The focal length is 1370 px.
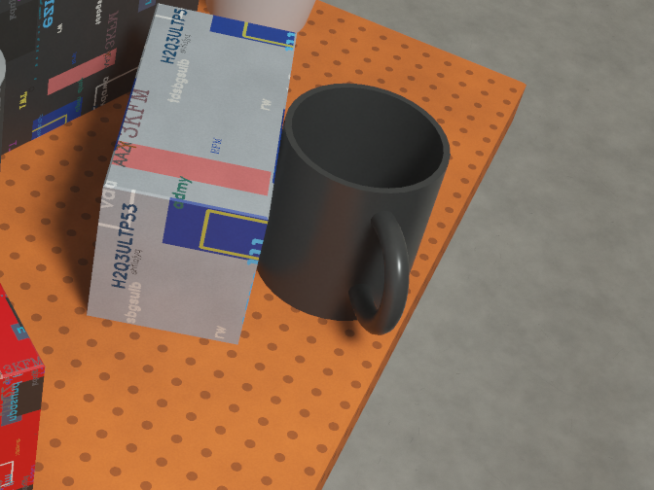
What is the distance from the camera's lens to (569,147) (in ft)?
7.41

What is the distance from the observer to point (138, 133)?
555 mm

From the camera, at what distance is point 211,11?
755 millimetres

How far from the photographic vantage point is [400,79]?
751 millimetres

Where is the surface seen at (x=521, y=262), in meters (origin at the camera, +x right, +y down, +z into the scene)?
(0.287, 0.027, 2.025)

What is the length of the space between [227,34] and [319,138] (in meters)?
0.06

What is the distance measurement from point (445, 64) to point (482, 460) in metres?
1.04

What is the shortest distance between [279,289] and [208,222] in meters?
0.08

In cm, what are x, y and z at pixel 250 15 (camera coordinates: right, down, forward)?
(-4.1, -12.4, 73.8)

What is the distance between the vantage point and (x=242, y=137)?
0.57 m

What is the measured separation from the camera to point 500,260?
2.02 meters

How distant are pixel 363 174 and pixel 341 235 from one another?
72 millimetres

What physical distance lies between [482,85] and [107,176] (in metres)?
0.29

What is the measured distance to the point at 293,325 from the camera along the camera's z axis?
600 mm

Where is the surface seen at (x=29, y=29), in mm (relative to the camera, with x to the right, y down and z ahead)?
(-131, -95, 602)

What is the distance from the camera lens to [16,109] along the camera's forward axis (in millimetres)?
628

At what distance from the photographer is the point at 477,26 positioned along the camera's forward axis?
2.46 metres
